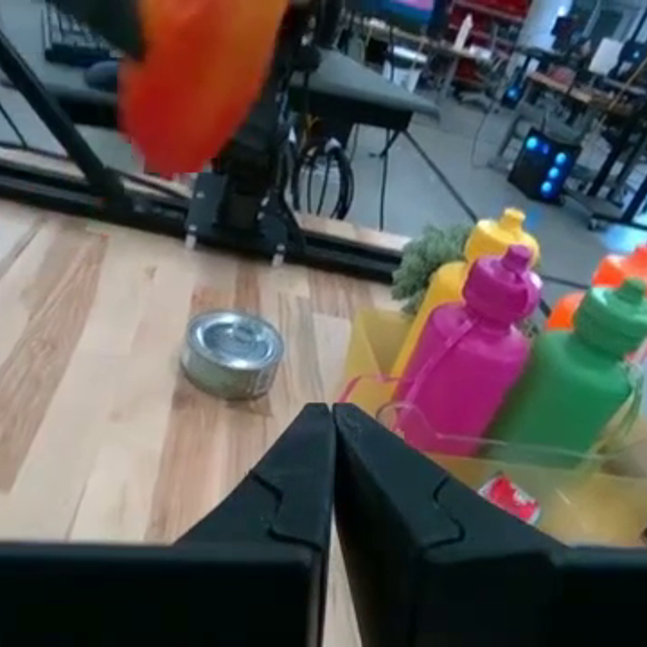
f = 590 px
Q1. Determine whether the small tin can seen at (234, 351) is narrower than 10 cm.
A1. Yes.

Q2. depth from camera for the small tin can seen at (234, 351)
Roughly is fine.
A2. 49 cm.

